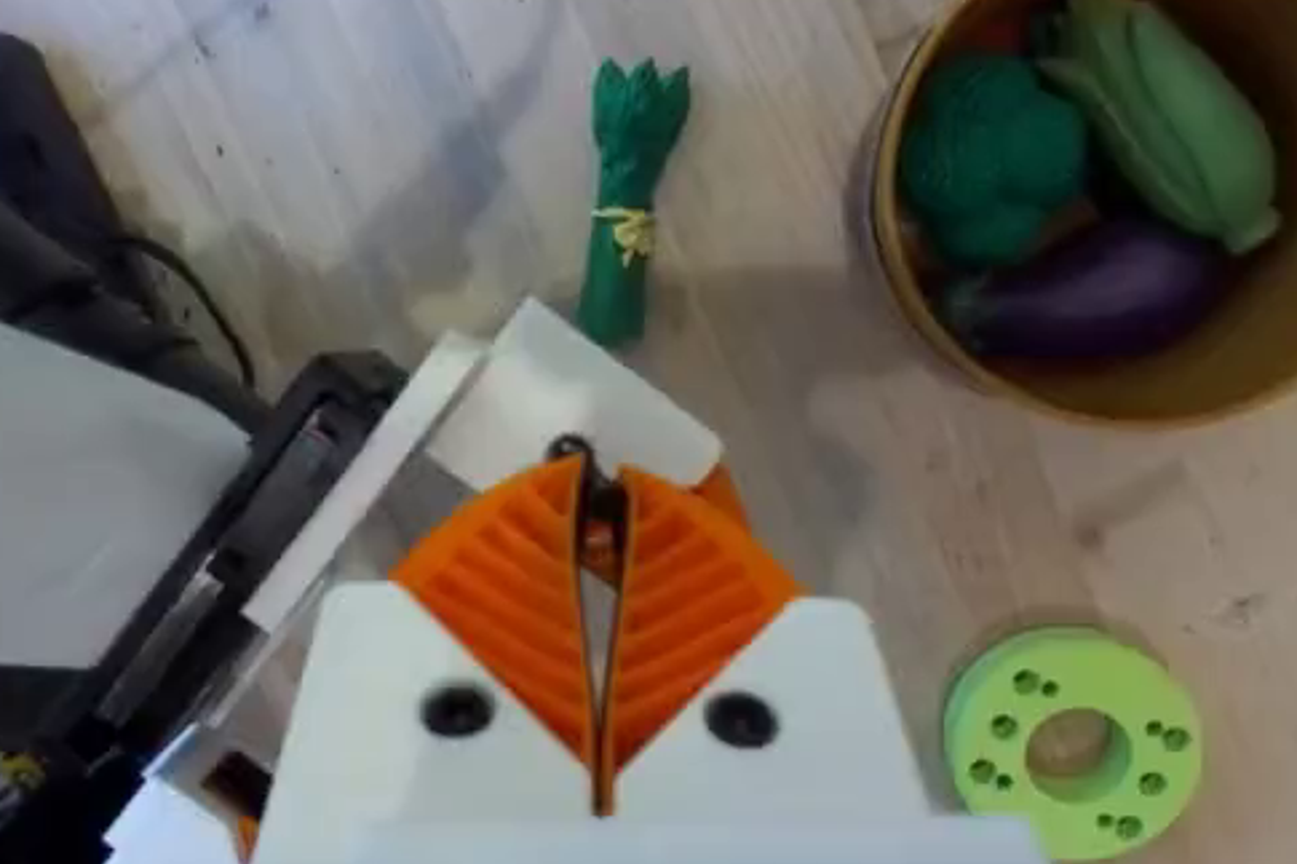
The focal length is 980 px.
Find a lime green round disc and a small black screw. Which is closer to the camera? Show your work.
Lime green round disc: pixel (1060, 667), depth ≈ 35.6 cm
Small black screw: pixel (739, 718), depth ≈ 14.2 cm
Compare the depths: 14.2 < 35.6
Answer: small black screw
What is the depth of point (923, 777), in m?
0.387
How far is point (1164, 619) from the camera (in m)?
0.370
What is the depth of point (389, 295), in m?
0.384
